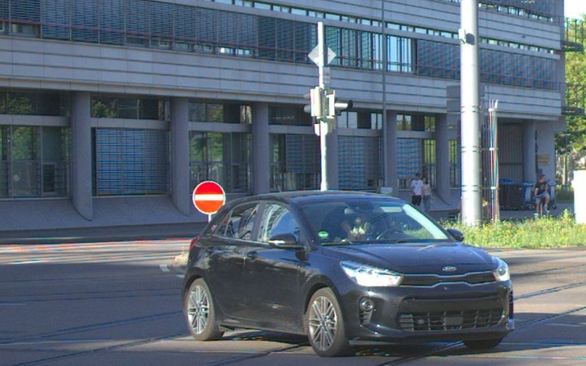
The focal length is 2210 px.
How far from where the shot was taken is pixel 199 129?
73680 mm

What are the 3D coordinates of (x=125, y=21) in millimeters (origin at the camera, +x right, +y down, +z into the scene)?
(-5134, -4929, 68470)

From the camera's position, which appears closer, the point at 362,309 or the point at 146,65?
the point at 362,309

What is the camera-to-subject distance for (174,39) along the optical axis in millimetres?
71014

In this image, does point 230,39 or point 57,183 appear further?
point 230,39

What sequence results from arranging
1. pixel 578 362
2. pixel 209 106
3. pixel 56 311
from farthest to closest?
pixel 209 106
pixel 56 311
pixel 578 362

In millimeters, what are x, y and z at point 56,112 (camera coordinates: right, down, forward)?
(-7123, -2117, 67182)

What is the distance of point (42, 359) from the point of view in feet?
63.1

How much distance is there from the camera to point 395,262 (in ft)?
63.0

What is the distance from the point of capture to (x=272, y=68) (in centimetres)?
7689

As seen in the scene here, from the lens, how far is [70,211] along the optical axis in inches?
2631

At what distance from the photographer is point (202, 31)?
72621 mm

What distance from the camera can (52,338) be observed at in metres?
22.2

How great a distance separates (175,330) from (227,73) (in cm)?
5155

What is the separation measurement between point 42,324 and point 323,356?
20.0 ft

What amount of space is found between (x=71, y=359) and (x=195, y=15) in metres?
52.9

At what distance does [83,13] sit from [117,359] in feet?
158

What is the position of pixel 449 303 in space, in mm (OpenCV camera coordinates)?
(1363, 1035, 19181)

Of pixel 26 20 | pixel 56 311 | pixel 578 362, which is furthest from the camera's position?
pixel 26 20

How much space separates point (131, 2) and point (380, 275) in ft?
166

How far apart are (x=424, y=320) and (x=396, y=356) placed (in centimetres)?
43

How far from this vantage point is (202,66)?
73.0 m

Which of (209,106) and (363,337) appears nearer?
(363,337)
